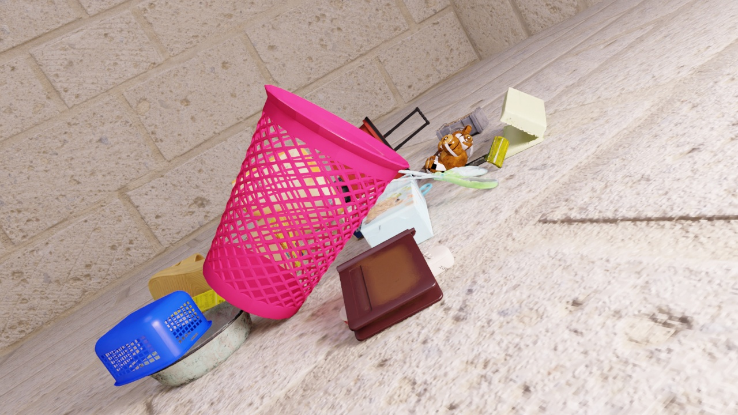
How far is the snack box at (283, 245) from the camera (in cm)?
88.5
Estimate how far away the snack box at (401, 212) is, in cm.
70.5
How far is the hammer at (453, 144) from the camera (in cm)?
100.8
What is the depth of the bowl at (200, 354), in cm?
66.3
